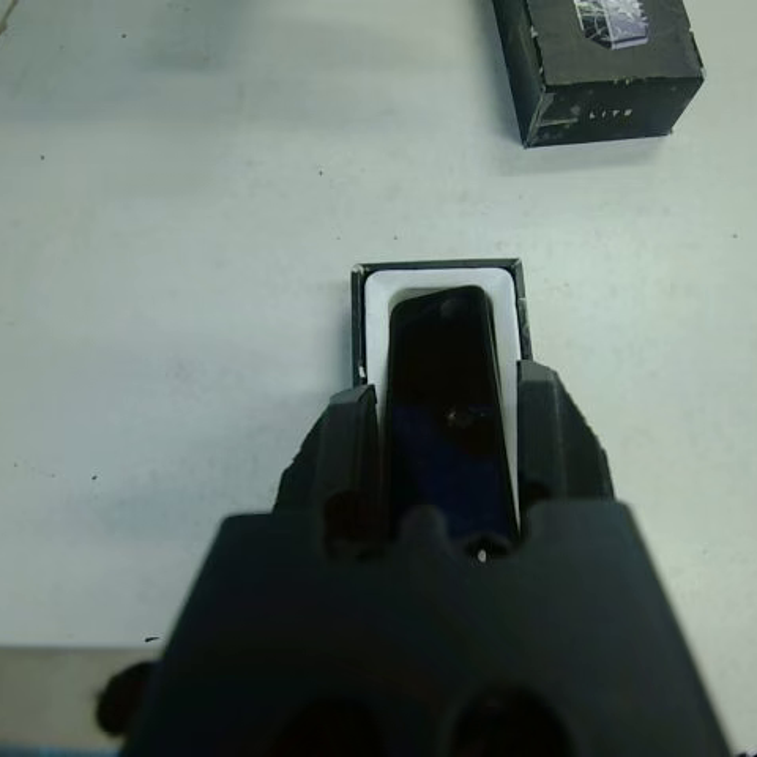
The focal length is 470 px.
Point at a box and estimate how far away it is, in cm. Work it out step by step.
Position in the image: (601, 70)
Edges: (507, 74), (699, 58)
Apparent span = √((699 − 507)² + (74 − 58)²) = 193 px
Real span ≈ 6.3 cm
Depth = focal length × real span ÷ apparent span = 470 × 6.3 ÷ 193 = 15.3 cm
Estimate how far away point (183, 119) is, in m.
0.166
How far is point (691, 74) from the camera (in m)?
0.148
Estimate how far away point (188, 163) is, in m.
0.163
